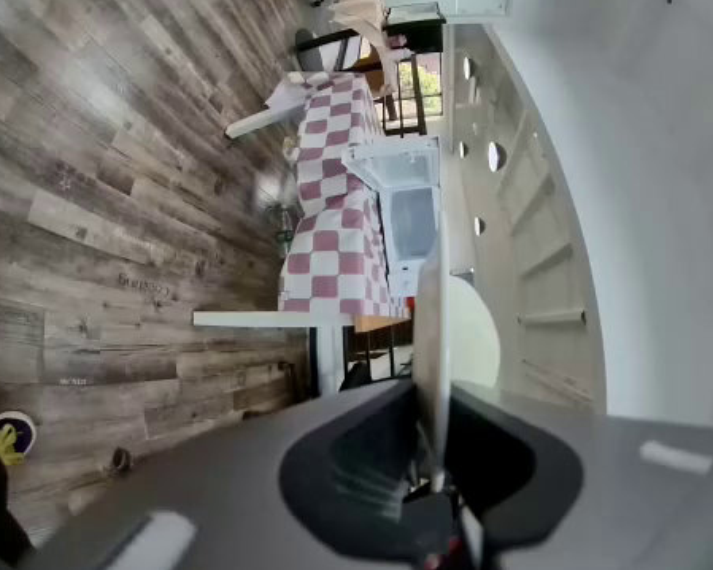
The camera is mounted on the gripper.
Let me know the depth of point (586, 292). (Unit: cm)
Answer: approximately 134.4 centimeters
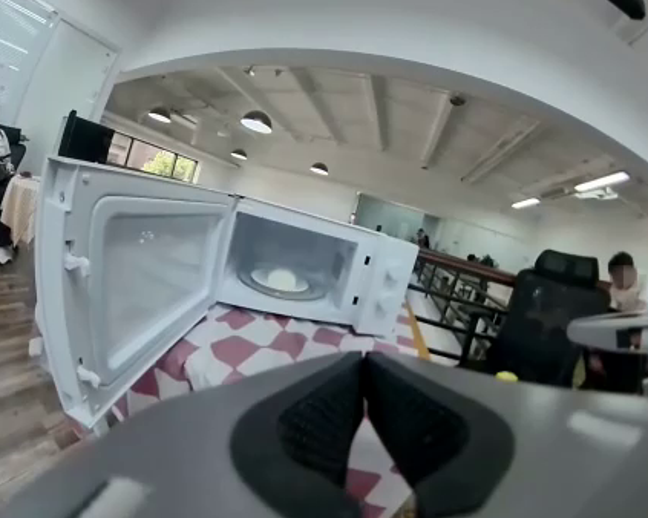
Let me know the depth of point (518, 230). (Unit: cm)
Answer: approximately 409.3 centimeters
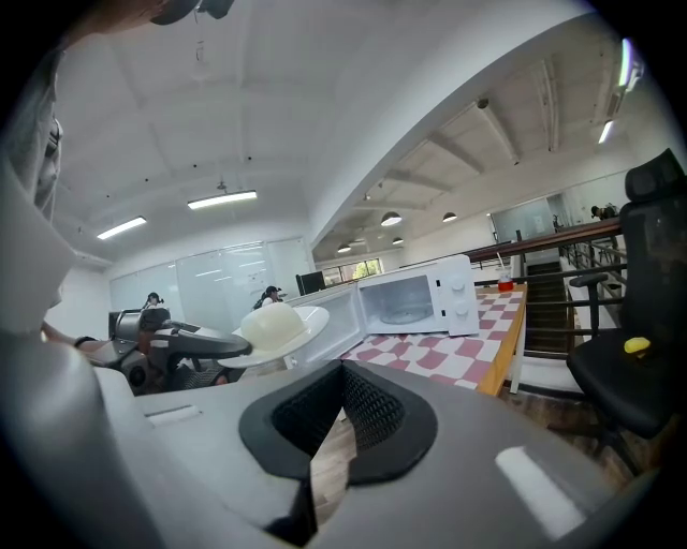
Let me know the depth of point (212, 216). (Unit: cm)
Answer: approximately 308.0 centimeters
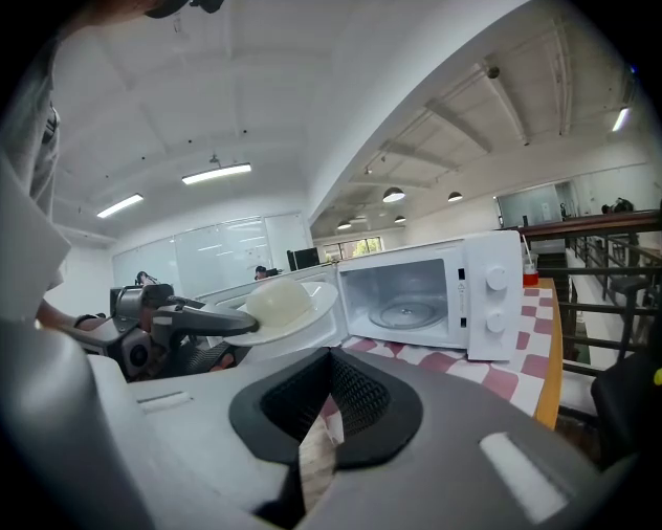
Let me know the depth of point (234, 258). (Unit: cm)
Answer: approximately 329.2 centimeters
